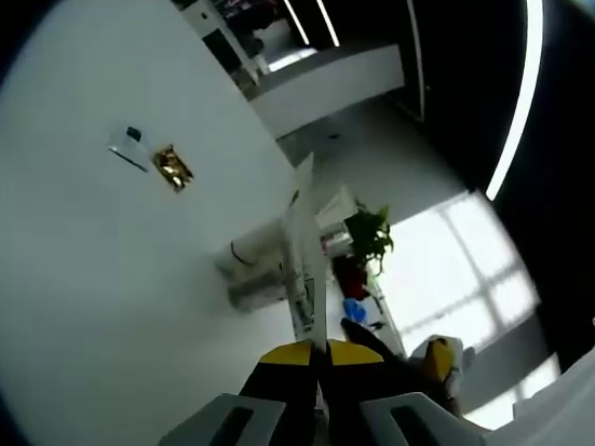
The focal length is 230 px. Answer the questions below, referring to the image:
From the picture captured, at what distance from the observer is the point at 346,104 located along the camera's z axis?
2.661 meters

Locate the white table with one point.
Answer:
(76, 301)

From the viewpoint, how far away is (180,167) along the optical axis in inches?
11.42

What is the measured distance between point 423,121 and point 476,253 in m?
2.115

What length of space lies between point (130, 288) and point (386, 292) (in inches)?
95.64

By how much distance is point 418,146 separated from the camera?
275.8cm

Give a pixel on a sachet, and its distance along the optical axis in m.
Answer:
[302, 253], 0.115 m

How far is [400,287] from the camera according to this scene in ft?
7.124

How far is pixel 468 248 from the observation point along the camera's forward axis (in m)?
2.020

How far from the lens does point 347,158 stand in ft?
9.943

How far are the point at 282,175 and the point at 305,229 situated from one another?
877 millimetres

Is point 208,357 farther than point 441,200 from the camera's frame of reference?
No

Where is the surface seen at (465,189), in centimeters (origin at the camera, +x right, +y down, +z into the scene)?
(209.3, -47.4, 228.8)

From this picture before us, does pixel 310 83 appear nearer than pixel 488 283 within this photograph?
No

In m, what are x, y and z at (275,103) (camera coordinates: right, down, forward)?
(-0.276, -1.437, 2.468)

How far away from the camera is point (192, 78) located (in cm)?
45.5

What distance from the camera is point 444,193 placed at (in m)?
2.385

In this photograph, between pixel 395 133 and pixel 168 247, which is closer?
pixel 168 247

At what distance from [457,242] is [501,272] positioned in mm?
673
